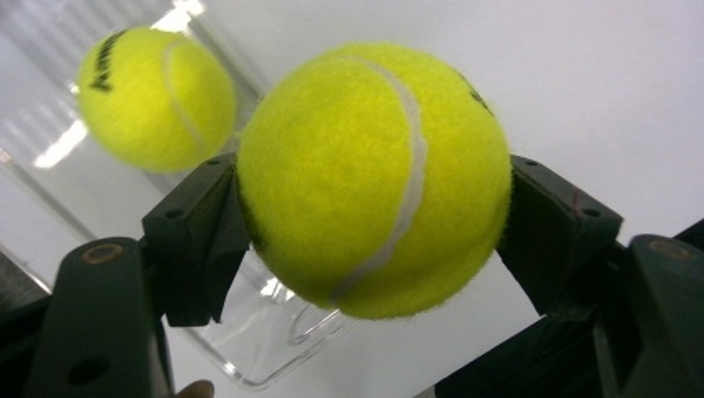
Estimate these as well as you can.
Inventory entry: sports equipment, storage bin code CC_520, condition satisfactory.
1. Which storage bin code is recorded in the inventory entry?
CC_520
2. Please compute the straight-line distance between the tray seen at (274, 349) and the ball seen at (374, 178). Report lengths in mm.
221 millimetres
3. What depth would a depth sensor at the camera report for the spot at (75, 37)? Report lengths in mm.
196 millimetres
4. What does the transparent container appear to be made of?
Clear plastic
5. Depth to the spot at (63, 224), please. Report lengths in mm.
223 millimetres
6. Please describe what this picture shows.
A dark gripper holds a yellow tennis ball above a white surface, with a second tennis ball resting in a clear plastic container behind it.
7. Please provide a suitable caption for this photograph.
A robotic gripper grasps a bright yellow tennis ball.
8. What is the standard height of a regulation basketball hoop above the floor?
10 feet (3.05 metres)
